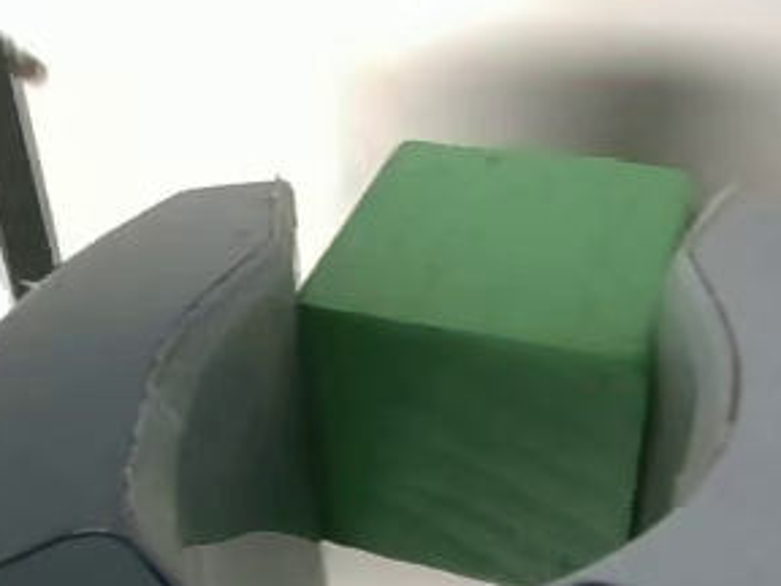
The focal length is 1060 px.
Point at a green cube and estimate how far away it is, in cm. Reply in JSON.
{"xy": [484, 302], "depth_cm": 10.9}
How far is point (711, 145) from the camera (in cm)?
25.0
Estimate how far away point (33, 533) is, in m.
0.07
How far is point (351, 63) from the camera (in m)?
0.26
